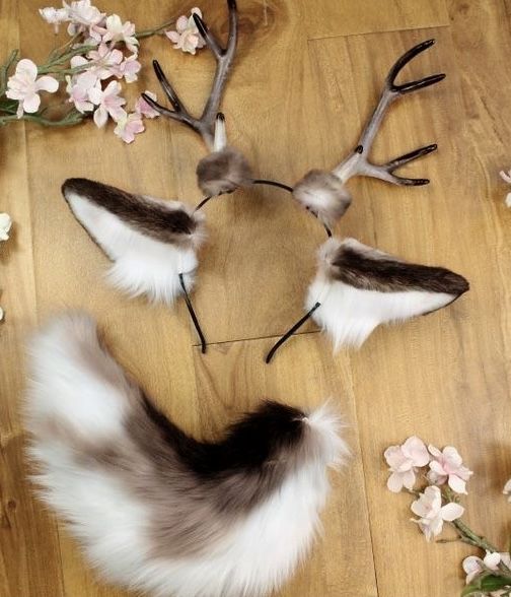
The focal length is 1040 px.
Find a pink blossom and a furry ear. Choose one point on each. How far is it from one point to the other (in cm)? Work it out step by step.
Pink blossom: at (28, 86), depth: about 91.4 cm
Furry ear: at (374, 289), depth: about 85.0 cm
Gap across the image: about 34.7 cm
Depth gap = 91.4 - 85.0 = 6.4 cm
Total distance = sqrt(gap across the image^2 + depth gap^2) = sqrt(34.7^2 + 6.4^2) = 35.3 cm
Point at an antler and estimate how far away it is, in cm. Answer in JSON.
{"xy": [375, 122], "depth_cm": 93.7}
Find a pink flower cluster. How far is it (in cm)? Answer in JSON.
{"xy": [435, 476], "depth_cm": 91.4}
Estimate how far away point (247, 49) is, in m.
0.967
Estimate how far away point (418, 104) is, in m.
0.962
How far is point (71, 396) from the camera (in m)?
0.866
